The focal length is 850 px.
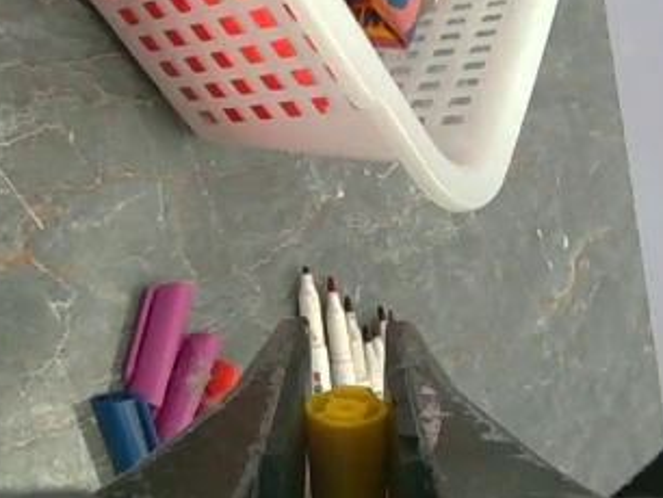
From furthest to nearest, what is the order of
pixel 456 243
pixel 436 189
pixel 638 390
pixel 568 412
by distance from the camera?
pixel 638 390 → pixel 568 412 → pixel 456 243 → pixel 436 189

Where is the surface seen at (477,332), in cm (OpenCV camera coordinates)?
(8.0, 4.6, 46.4)

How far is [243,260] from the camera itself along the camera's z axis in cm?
31.9

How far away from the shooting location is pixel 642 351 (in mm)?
703

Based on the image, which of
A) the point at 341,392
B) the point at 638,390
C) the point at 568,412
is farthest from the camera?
the point at 638,390

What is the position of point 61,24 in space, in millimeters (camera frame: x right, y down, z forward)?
(-85, -70, 266)

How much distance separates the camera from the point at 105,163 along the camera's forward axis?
0.272 meters

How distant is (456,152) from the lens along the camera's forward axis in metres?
0.260

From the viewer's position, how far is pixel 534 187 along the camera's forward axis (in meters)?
0.564

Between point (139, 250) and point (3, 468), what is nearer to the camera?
point (3, 468)

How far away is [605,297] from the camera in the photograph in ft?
2.131

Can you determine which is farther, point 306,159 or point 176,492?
point 306,159

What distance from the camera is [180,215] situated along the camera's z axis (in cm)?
29.6

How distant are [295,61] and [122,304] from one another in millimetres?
97

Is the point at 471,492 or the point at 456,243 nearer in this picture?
the point at 471,492

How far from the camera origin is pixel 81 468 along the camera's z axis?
25.0 centimetres

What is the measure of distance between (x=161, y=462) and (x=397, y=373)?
0.039 m

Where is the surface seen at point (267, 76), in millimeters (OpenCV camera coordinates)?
(-18, -50, 245)

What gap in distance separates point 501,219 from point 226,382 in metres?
0.272

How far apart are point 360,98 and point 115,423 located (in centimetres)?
12.1

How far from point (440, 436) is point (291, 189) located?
0.262 metres

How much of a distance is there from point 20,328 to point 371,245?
0.611ft

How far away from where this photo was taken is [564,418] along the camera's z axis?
548 millimetres
